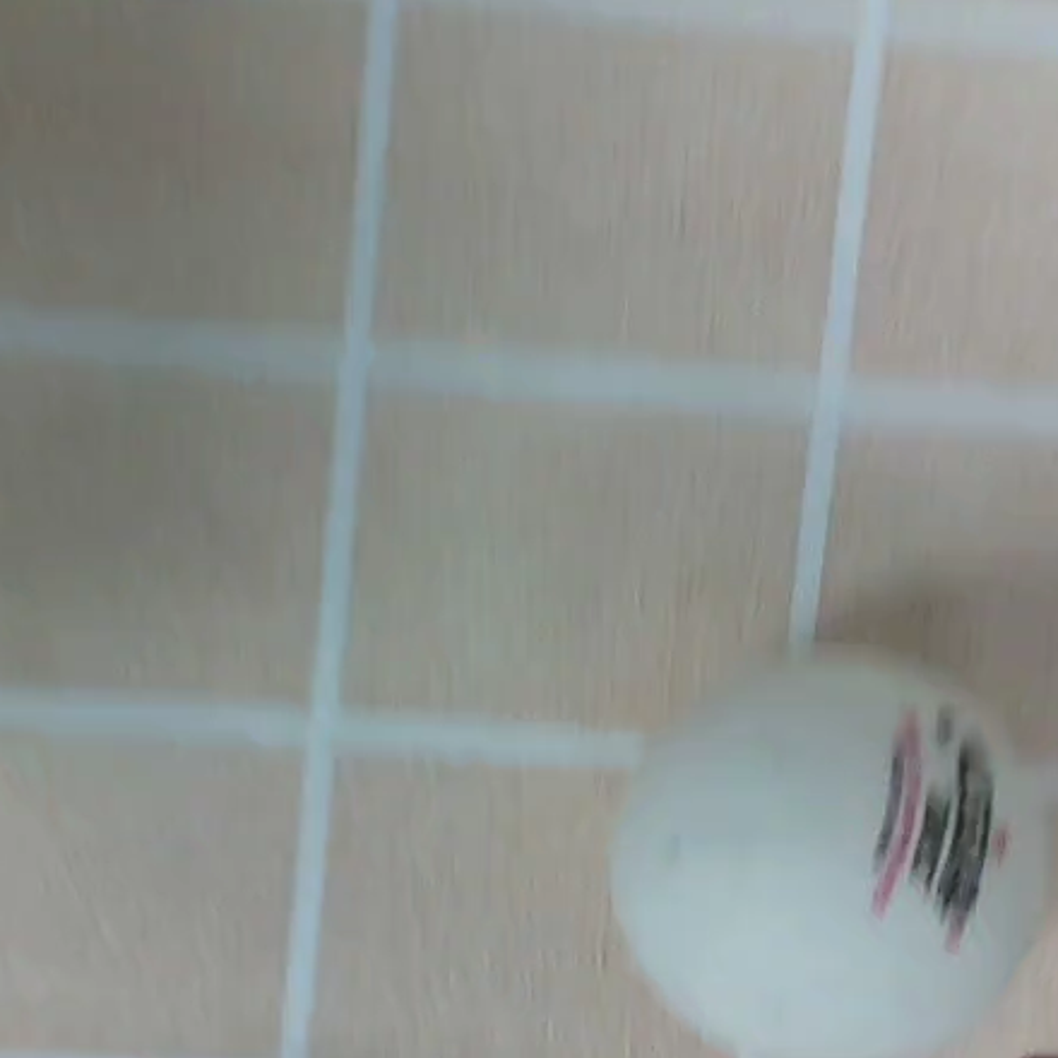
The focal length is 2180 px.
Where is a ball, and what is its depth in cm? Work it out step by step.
Position in the image: (833, 842)
Edge pixels: (651, 981), (1014, 760)
Size in pixels = sqrt((1014 - 651)^2 + (981 - 760)^2) = 425 px
Real size: about 3.7 cm
Distance from the camera = focal length * real size / size in pixels = 2180 * 3.7 / 425 = 19.0 cm
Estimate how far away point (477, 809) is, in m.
0.22
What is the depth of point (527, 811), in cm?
22.0
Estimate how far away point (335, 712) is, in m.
0.22
